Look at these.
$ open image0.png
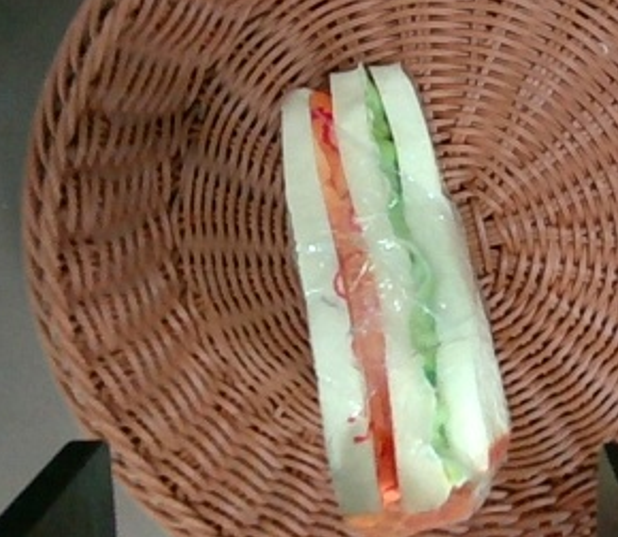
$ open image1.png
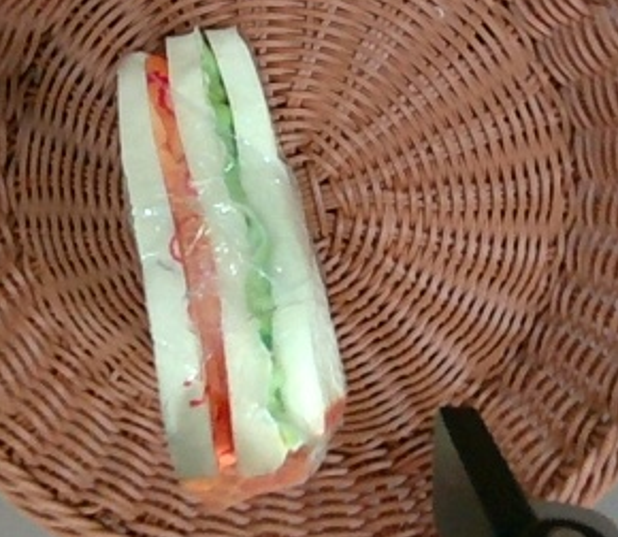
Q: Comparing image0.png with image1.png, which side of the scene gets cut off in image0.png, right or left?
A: right
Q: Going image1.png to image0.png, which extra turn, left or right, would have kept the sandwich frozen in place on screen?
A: right
